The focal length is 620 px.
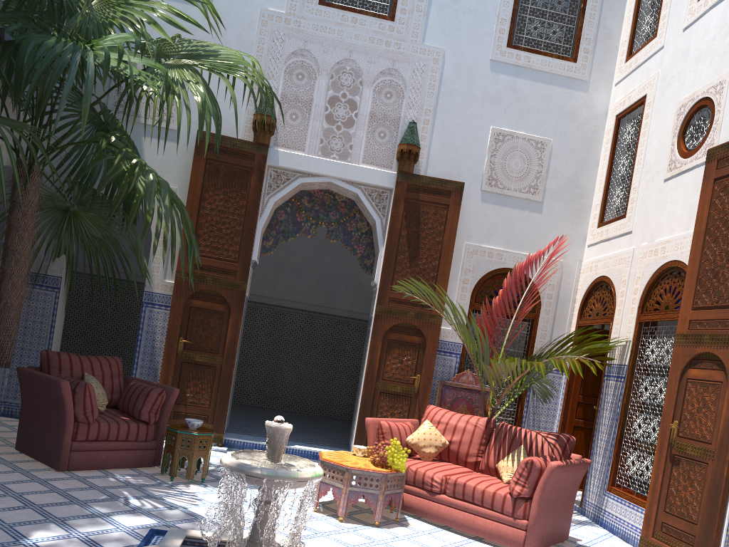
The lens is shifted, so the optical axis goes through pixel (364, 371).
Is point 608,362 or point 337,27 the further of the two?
point 337,27

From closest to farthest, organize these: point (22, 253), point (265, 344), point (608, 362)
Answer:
point (22, 253), point (608, 362), point (265, 344)

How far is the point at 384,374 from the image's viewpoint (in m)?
5.29

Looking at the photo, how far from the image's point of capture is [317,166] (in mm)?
5210

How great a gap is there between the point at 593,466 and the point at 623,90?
317 centimetres

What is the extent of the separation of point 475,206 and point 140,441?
3349 millimetres

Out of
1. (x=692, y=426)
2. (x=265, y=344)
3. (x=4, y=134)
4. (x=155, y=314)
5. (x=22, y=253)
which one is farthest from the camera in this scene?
(x=265, y=344)

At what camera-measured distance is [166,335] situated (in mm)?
5144

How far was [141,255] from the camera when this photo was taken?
4.75 m

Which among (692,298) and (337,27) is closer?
(692,298)

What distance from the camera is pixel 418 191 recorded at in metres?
5.24

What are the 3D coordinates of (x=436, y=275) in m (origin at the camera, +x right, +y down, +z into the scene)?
(0.61, -0.81, 5.27)

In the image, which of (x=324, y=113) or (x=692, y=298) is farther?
(x=324, y=113)

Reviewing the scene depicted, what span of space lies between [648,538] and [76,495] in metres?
3.29

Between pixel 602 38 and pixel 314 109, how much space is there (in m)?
2.62

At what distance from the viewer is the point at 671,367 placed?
12.5 feet

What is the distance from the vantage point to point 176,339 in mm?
5042

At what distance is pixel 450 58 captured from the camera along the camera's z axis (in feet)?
17.4

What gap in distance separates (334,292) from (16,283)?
4.57 m

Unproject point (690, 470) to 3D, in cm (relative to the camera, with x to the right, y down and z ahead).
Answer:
(186, 56, 355)

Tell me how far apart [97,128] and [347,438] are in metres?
3.56

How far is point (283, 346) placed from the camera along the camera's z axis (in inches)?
315

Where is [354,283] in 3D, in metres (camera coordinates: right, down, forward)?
(-0.12, -1.14, 8.07)
